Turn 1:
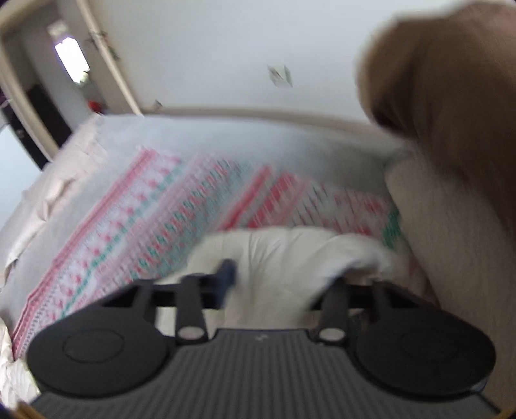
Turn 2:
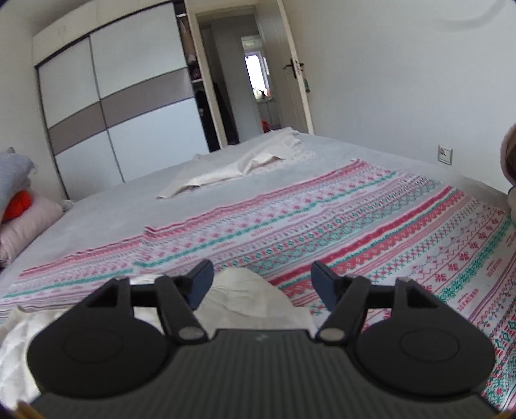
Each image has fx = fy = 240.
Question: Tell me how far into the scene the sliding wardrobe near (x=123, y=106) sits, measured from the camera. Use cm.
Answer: I'd estimate 173.2 centimetres.

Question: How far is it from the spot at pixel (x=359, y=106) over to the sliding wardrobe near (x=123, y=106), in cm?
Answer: approx 191.8 centimetres

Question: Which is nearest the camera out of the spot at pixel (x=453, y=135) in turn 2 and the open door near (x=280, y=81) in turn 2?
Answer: Looks like the spot at pixel (x=453, y=135) in turn 2.

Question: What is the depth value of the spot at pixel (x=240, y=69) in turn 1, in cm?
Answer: Estimated at 98.2 centimetres.

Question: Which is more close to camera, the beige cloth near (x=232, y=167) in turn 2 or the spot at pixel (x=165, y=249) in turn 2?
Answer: The spot at pixel (x=165, y=249) in turn 2 is closer.

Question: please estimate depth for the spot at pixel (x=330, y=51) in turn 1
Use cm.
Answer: The spot at pixel (x=330, y=51) in turn 1 sits about 71.8 centimetres away.

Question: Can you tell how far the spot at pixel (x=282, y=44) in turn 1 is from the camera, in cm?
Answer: Around 78.4 centimetres.

